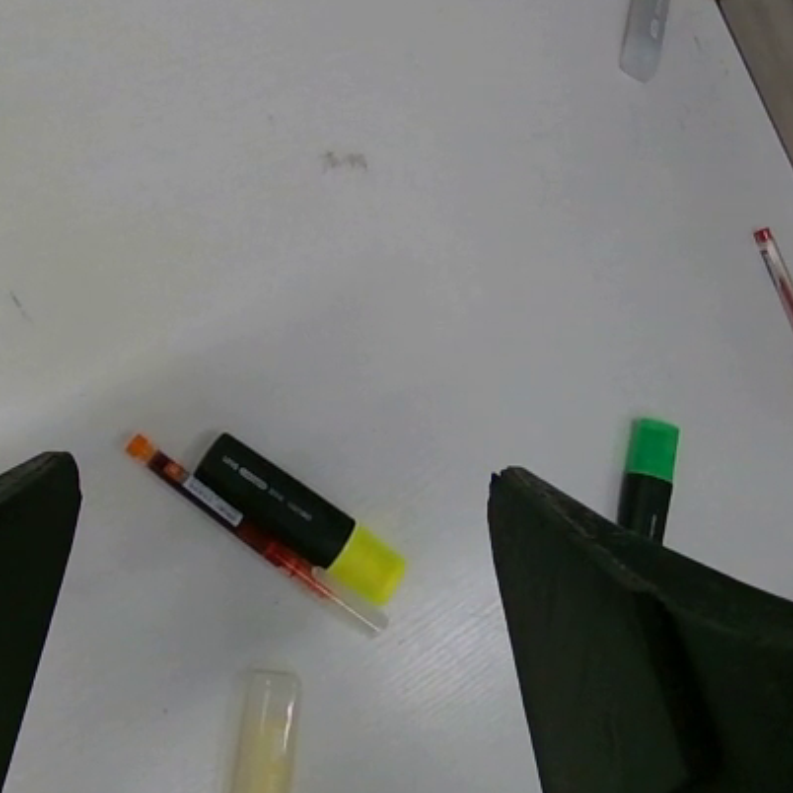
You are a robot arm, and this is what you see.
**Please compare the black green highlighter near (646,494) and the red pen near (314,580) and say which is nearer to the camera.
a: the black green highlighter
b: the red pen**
b

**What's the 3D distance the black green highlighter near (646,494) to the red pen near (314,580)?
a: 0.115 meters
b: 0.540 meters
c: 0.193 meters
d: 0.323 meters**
c

